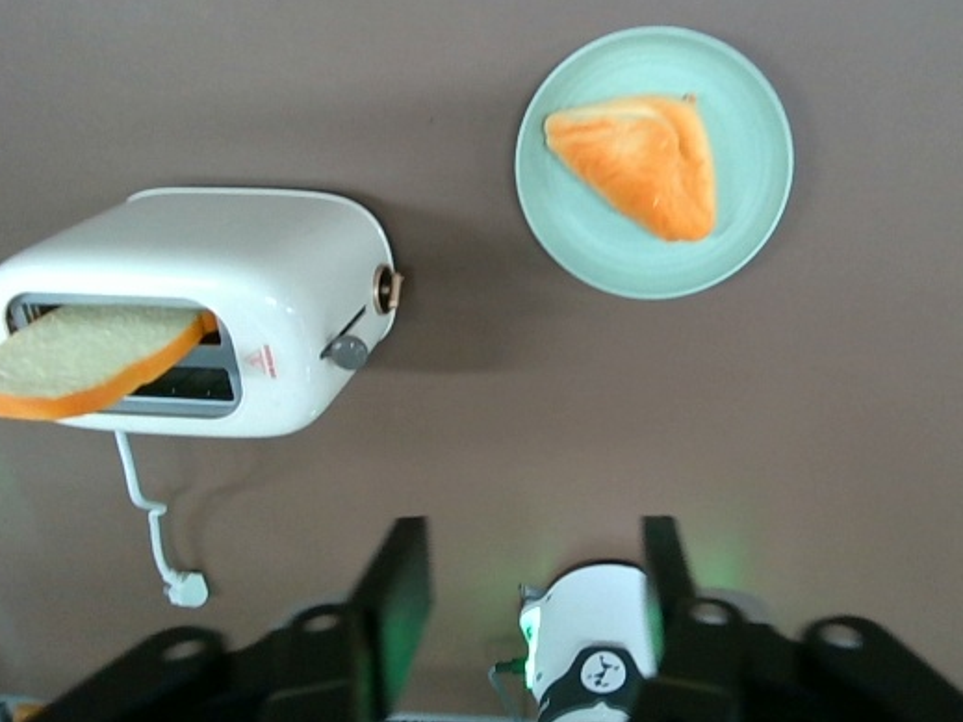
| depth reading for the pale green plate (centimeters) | 56.2 |
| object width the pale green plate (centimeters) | 20.2 |
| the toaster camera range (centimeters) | 45.2 |
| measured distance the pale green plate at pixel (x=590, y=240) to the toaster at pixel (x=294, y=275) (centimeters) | 22.1 |
